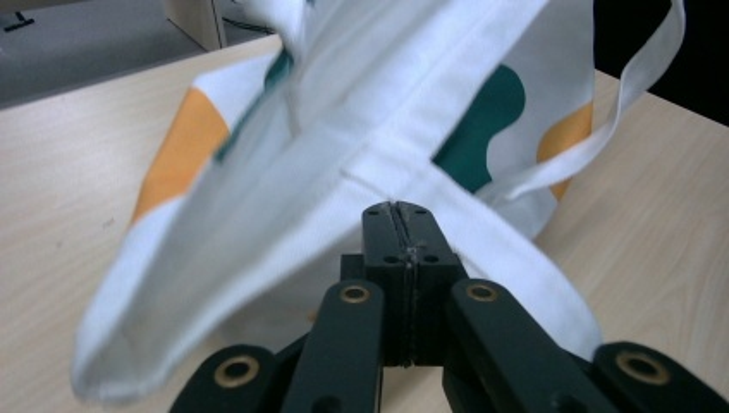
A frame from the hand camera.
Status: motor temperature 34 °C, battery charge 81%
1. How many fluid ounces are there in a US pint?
16 US fluid ounces
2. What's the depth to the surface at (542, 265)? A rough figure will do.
The surface at (542, 265) lies at roughly 13 cm from the camera.
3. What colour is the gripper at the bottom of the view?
The gripper is black.
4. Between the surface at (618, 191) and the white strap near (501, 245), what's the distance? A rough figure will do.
Between the surface at (618, 191) and the white strap near (501, 245), the distance is 31 cm.
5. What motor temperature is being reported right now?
The motor temperature is reported as 34 °C.
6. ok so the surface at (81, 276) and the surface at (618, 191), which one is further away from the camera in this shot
Comparing the surface at (618, 191) and the surface at (81, 276), the more distant object is the surface at (618, 191).
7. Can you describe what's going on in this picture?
A black gripper with its jaws closed reaches toward a white fabric item, which looks like a tote bag with orange and green shapes printed on it. The fabric is spread across a light wooden table. A grey floor and a dark area can be seen in the background.
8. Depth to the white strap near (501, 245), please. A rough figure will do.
In camera coordinates, the white strap near (501, 245) has a depth of 12 cm.
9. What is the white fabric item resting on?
The white fabric item is on a light wooden table.
